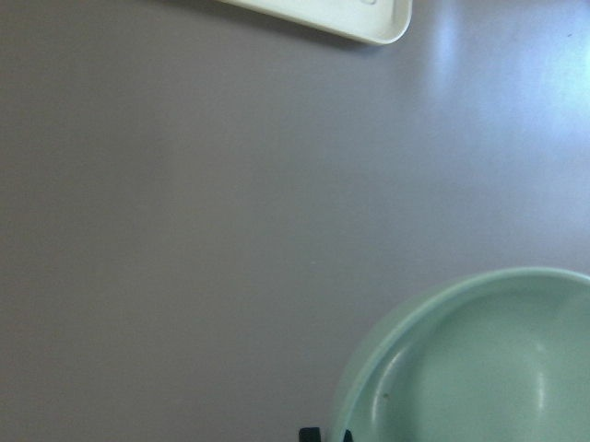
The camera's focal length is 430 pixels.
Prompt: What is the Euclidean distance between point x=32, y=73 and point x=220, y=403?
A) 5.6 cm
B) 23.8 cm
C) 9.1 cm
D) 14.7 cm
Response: B)

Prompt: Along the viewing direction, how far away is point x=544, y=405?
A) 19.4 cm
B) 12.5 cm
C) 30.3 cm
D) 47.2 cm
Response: A)

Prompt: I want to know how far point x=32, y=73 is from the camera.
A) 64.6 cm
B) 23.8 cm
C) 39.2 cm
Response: B)

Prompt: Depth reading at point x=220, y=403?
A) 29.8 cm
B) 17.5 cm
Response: A)

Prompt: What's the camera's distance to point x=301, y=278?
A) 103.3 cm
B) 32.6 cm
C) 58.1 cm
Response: B)

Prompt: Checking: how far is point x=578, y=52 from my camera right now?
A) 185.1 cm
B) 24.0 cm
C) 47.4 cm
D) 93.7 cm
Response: C)

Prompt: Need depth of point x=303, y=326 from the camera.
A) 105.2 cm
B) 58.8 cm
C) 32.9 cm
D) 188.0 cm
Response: C)

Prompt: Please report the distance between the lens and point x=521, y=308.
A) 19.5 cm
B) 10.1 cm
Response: A)

